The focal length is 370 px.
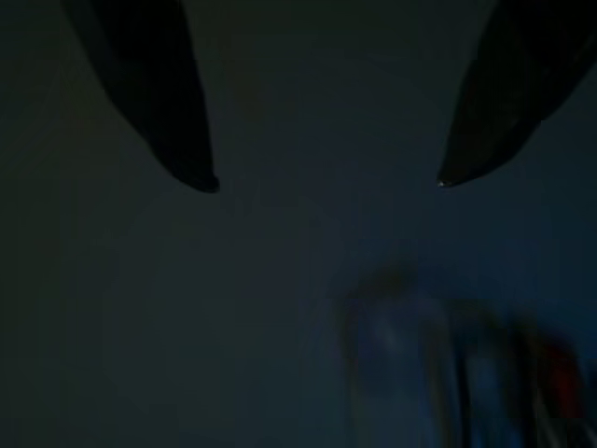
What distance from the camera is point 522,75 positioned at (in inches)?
2.89

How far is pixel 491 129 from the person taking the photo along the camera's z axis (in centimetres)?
8.4

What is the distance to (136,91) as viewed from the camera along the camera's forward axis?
0.226ft

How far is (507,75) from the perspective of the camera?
0.251ft

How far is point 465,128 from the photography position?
9.1 cm

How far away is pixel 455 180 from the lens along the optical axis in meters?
0.10
